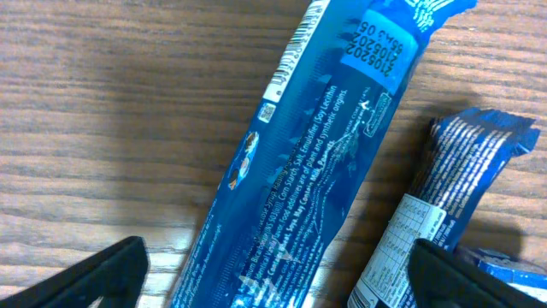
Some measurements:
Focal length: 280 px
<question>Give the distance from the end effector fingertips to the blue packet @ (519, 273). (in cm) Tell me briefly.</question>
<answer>10.5 cm, roughly.</answer>
